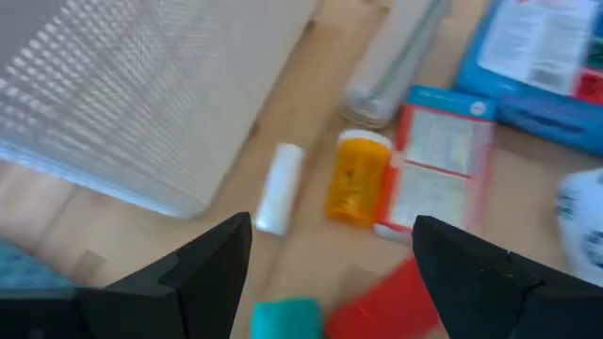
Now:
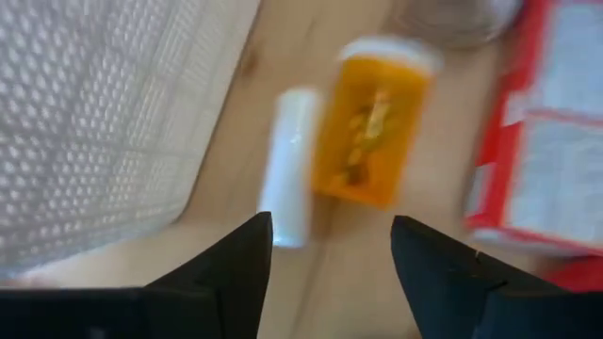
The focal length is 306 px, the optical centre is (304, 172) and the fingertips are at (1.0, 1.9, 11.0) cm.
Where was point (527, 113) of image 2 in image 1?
[403, 162]
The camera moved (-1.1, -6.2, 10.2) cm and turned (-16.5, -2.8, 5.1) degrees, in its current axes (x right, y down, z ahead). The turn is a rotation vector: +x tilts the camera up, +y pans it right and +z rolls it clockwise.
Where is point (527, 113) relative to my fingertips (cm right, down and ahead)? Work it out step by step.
Match in image 1: (403, 162)
Lens distortion: small
Without the rotation = (403, 162) rotated by (16.5, 2.8, -5.1) degrees = (421, 59)
Disparity in x = 421 - 527 = -106 px
Pixels from centre = 421 - 304 = 117 px
Depth = (focal length * move right - pixels from centre * move ahead) / disparity = (306 * (-1.1) - 117 * 10.2) / (-106) = (-336.6 - 1193.4) / (-106) = -1530 / (-106) = 14.4 cm
Right of the camera = (x - centre x) * depth / focal length = (527 - 304) * 14.4 / 306 = 10.5 cm
Down from the camera = (y - centre y) * depth / focal length = (113 - 172) * 14.4 / 306 = -2.8 cm
Offset = (right, down, depth) - fingertips = (10.5, -2.8, 14.4) - (1.0, 1.9, 11.0) = (9.5, -4.7, 3.4) cm
If I closed now, would that point be between the fingertips? no
